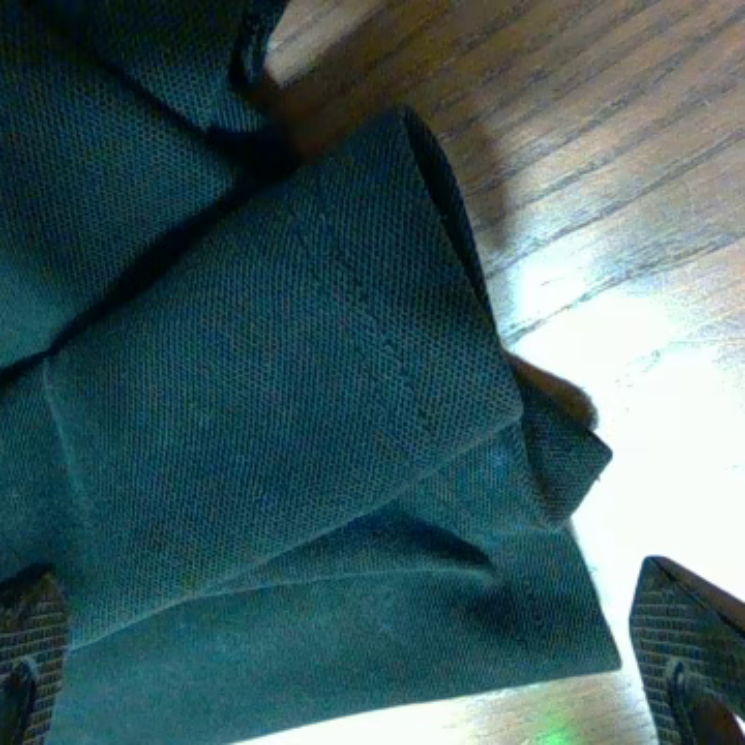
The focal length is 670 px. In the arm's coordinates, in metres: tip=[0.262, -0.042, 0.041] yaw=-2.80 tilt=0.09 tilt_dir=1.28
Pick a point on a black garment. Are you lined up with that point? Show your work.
Black garment: at (85, 352)
Going straight down, the gripper lands at: (350, 518)
Error right in the picture ~ -0.047 m
Error up in the picture ~ 0.022 m
Picture right, in the arm's axes = (cos(yaw), sin(yaw)) = (cos(-2.80), sin(-2.80)) = (-0.942, -0.335)
Picture up, in the arm's axes = (-sin(yaw), cos(yaw)) = (0.335, -0.942)
Move = error right * picture right + error up * picture up = -0.047 * (-0.942, -0.335) + 0.022 * (0.335, -0.942) = (0.052, -0.005) m
Target = tip + move = (0.262, -0.042) + (0.052, -0.005) = (0.314, -0.047) m
Distance to move = sqrt(0.052**2 + (-0.005)**2) = 0.052 m
Lined up (within 0.02 m)? 0.052 >= 0.02, so no
